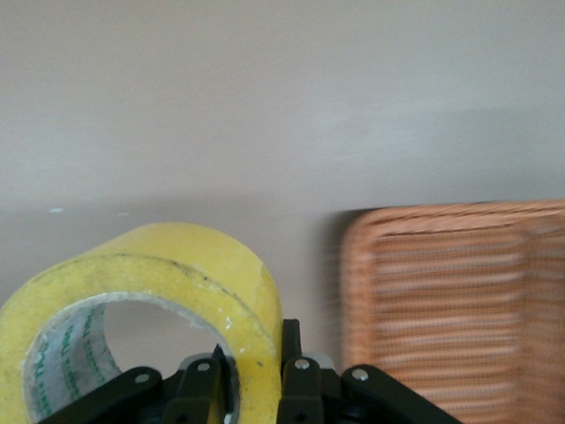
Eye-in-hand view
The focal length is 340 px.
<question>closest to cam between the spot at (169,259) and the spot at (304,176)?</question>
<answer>The spot at (169,259)</answer>
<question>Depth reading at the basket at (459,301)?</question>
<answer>Approx. 14.7 inches</answer>
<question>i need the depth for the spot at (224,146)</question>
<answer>Approx. 13.5 inches</answer>
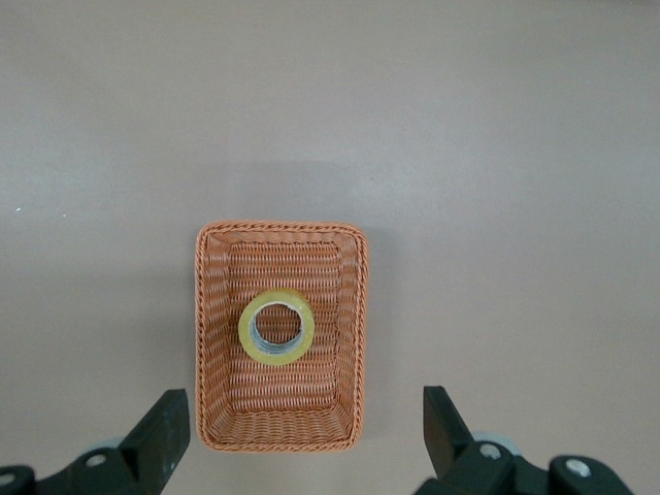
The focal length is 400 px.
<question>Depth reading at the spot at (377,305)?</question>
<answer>Approx. 25.0 inches</answer>
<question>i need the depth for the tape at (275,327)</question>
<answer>Approx. 24.7 inches</answer>
